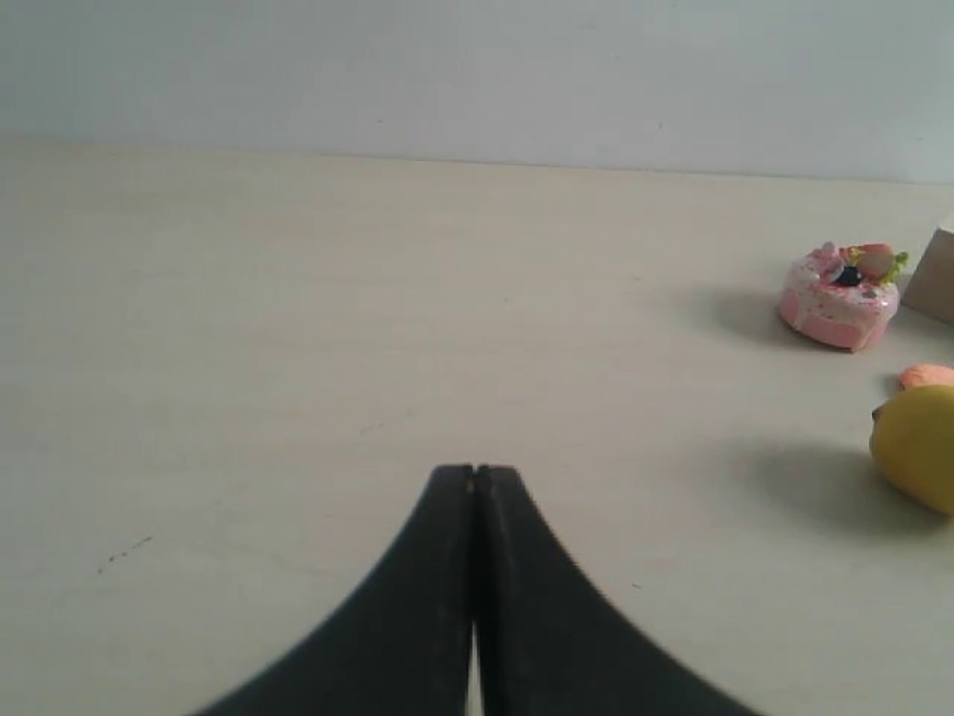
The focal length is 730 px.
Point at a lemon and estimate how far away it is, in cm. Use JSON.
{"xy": [915, 446], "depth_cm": 31.3}
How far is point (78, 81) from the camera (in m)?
0.589
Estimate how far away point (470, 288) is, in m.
0.459
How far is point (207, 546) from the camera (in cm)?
28.6
